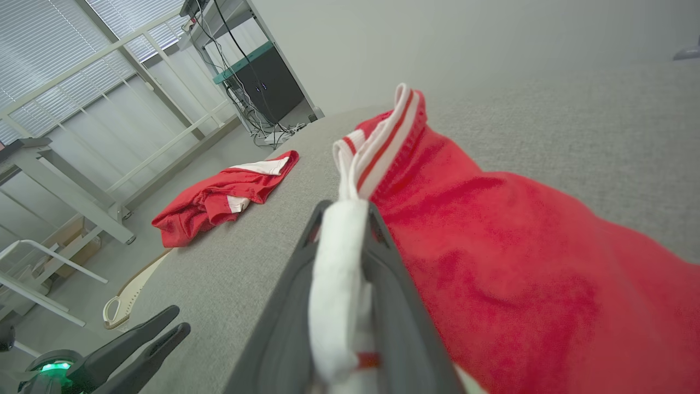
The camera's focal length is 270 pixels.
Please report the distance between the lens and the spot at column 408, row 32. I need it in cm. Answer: 62.4 cm
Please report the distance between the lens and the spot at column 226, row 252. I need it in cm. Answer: 30.4 cm
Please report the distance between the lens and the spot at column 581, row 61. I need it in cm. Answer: 45.8 cm
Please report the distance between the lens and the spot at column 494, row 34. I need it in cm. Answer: 51.7 cm
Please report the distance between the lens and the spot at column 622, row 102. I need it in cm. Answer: 21.5 cm
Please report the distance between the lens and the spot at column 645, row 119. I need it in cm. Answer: 18.9 cm
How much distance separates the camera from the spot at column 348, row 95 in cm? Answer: 91.2 cm
